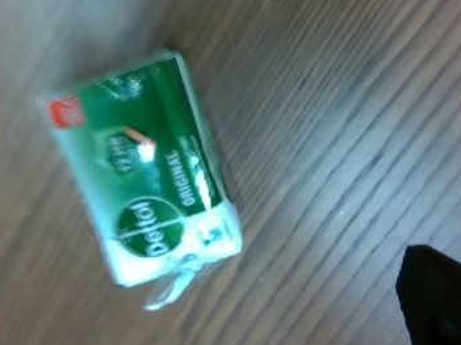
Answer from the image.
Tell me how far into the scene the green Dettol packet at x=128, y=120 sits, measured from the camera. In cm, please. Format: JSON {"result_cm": 16.4}
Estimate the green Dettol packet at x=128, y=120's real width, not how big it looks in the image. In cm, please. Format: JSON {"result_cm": 5.6}
